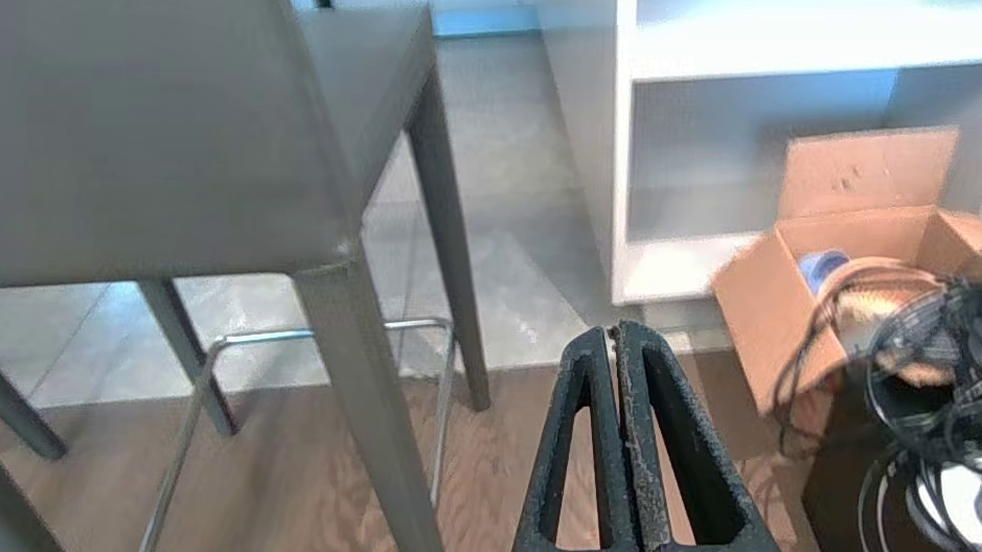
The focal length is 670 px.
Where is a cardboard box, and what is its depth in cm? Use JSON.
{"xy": [861, 191], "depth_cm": 99.3}
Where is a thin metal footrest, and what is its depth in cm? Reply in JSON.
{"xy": [252, 338], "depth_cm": 103.1}
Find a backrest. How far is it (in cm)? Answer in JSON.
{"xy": [113, 136], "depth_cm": 33.7}
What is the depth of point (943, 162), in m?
0.966
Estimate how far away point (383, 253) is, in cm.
142.2
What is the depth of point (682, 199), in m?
1.315
